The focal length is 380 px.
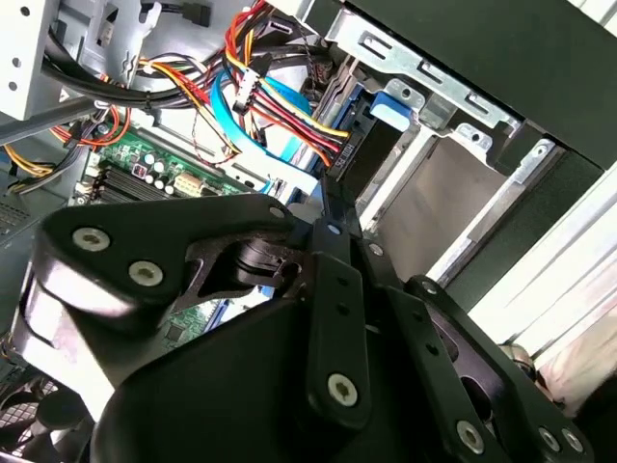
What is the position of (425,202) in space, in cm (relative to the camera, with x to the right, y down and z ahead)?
(8.6, -2.0, 27.7)

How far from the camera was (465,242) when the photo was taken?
6.85 inches

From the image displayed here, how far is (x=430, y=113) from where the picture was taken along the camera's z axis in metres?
0.162

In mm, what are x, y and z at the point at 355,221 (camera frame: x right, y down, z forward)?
(18, -3, 142)

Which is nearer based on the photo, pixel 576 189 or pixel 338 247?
pixel 338 247

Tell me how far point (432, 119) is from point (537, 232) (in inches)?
2.63

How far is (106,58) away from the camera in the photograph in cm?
24.5

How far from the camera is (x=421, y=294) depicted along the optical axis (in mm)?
120

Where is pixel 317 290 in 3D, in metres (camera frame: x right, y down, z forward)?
(0.002, 0.014, 0.088)

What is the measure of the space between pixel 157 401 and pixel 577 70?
0.165 meters

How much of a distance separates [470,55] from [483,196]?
8.8 cm

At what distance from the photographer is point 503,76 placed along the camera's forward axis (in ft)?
0.448

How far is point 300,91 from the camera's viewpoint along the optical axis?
0.920ft

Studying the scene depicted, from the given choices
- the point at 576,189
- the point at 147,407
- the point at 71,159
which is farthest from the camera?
the point at 71,159

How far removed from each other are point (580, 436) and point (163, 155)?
0.316m

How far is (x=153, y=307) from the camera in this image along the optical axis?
0.220 ft

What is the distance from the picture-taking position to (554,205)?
6.20 inches

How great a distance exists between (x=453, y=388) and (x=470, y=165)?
0.184 metres

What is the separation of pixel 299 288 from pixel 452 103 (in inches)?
4.42

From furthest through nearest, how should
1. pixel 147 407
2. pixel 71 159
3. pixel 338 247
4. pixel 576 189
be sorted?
pixel 71 159
pixel 576 189
pixel 338 247
pixel 147 407

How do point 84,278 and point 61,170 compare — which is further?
point 61,170

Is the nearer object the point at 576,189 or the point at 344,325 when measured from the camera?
the point at 344,325

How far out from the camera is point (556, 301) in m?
0.392
